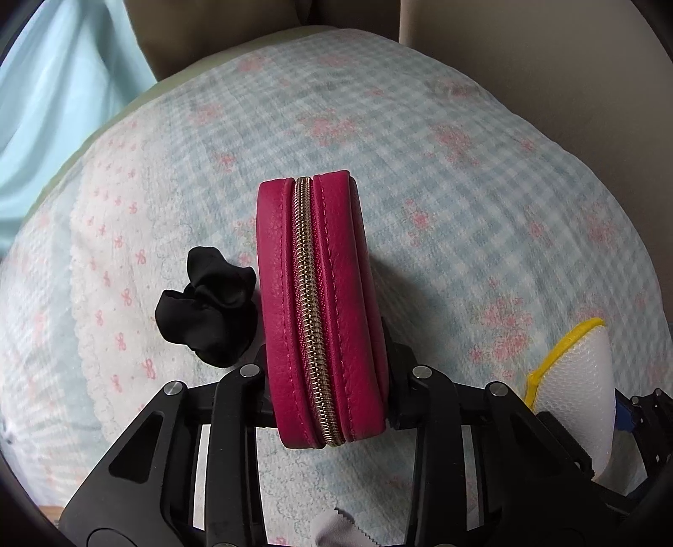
**Question:** Which fits the blank to make this false, closer to or farther from: 'the magenta zip pouch is ___ the camera than the black scrunchie'?
A: farther from
B: closer to
**Answer:** A: farther from

**Question:** To place a cup beside the magenta zip pouch on the side away from the black scrunchie, should it go right or left of the magenta zip pouch in the image?
A: right
B: left
**Answer:** A: right

**Question:** If this photo were flipped top to bottom, would the black scrunchie appear to the right or left of the magenta zip pouch?
A: right
B: left
**Answer:** B: left

**Question:** Under the convention that brightness falls off with distance from the lens in a depth image, which object shows up more dimly, the magenta zip pouch or the black scrunchie?
A: the magenta zip pouch
B: the black scrunchie
**Answer:** B: the black scrunchie

